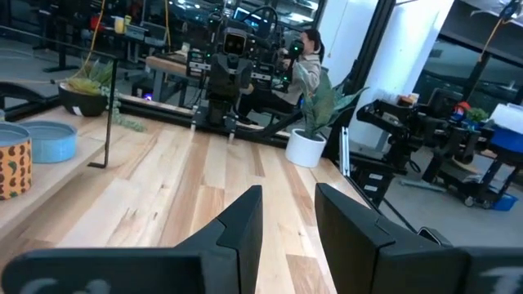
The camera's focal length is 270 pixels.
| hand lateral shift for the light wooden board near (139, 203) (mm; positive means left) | 191 |
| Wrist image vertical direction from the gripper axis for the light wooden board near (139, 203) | down |
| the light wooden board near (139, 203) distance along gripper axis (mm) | 234 |
